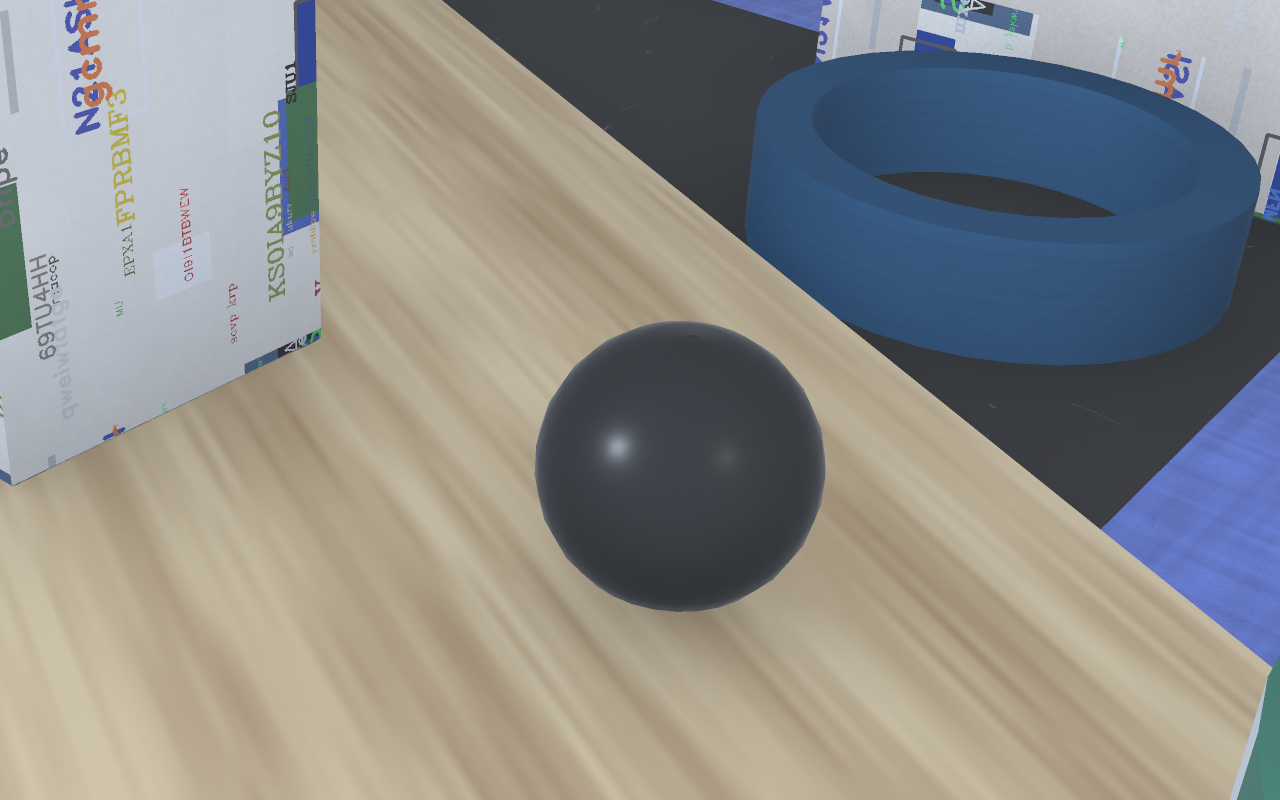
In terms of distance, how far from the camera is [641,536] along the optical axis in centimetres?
21.7

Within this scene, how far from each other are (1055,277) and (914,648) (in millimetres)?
105

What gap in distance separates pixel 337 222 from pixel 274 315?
0.178ft

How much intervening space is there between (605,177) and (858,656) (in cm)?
15.2

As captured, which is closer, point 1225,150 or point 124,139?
point 124,139

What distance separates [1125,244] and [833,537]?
0.313ft

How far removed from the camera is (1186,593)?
268 millimetres

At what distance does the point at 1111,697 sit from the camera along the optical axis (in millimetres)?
228

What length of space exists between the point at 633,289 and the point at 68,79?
0.370 feet

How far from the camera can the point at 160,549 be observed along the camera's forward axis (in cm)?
24.1

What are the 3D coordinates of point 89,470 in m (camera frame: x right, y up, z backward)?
(-0.078, -0.010, -0.256)

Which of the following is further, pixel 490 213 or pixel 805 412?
pixel 490 213

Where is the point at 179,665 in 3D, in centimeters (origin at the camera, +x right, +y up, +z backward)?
(-5.6, -3.2, -22.1)

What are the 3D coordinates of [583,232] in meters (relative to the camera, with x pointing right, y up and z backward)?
(-0.010, 0.031, -0.336)

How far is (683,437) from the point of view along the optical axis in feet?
0.705

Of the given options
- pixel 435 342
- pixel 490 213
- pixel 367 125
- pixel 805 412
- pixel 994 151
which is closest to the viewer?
pixel 805 412

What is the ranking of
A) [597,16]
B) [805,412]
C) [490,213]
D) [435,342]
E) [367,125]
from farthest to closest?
[597,16], [367,125], [490,213], [435,342], [805,412]

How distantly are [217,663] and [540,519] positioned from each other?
0.052m

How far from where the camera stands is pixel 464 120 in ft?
1.242

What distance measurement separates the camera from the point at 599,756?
21.2 centimetres

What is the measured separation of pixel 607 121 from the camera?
0.412 meters

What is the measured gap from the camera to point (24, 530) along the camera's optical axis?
242 millimetres

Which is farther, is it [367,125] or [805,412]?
[367,125]
